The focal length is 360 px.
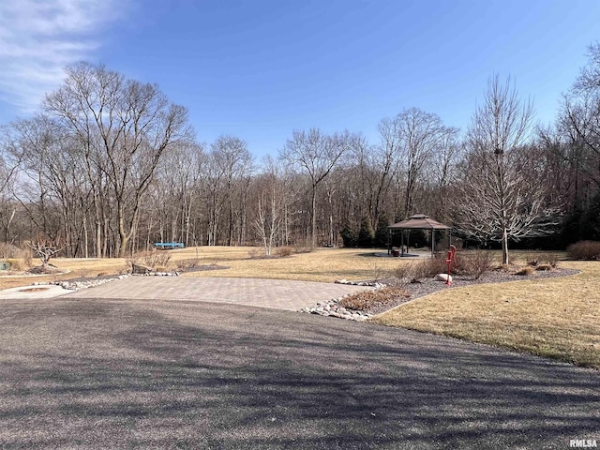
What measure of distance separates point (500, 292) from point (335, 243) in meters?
30.7

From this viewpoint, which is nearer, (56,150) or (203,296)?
(203,296)

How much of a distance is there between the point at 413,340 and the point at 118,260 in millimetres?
23673

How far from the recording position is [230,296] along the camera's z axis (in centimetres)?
835

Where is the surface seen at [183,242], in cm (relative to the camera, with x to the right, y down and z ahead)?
(-1533, 228, 4666)

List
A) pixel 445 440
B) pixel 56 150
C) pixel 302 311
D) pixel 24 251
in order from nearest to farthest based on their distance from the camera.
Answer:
pixel 445 440 → pixel 302 311 → pixel 24 251 → pixel 56 150

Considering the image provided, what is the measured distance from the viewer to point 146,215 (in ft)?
136

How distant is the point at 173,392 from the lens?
3.10m

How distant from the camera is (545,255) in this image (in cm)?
1544

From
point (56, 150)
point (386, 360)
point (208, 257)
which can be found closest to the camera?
point (386, 360)

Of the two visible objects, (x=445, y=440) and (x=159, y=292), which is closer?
(x=445, y=440)

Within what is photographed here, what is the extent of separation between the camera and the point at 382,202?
41375mm

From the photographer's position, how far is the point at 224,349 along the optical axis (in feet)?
14.2

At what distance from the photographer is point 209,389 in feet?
10.4

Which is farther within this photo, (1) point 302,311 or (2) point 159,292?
(2) point 159,292

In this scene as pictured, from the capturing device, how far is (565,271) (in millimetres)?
12469

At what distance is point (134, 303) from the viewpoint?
741cm

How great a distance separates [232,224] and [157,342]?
145 ft

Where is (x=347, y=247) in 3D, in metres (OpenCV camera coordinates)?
(4.54, 2.11, 34.06)

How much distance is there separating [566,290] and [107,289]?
38.5 ft

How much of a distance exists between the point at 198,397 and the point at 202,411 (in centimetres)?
28

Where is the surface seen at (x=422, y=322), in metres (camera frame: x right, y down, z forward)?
(2.03, 1.61, 5.91)

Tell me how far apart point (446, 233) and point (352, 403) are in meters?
24.4
